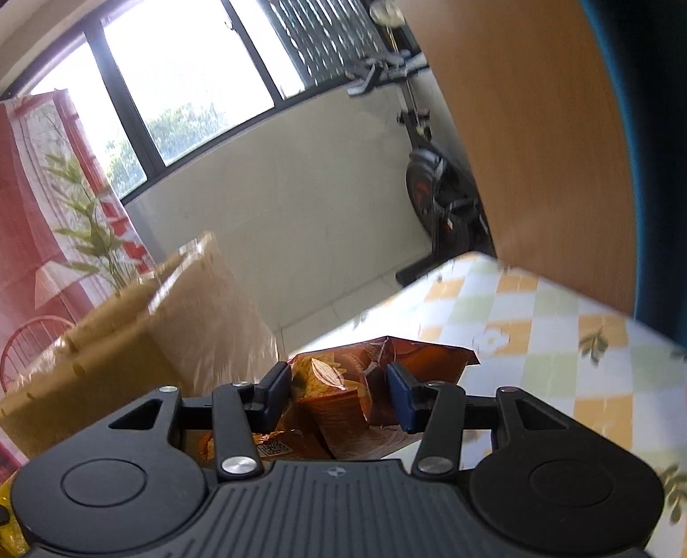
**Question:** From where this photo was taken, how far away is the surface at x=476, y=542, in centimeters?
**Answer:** 3.5 cm

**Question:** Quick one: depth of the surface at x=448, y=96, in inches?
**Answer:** 16.2 in

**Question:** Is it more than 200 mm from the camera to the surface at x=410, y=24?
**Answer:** Yep

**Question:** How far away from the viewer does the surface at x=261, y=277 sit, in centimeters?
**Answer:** 163.8 cm

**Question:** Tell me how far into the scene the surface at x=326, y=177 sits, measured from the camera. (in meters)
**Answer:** 1.549 m

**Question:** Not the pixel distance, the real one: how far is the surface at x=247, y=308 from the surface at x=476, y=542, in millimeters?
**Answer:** 347 mm

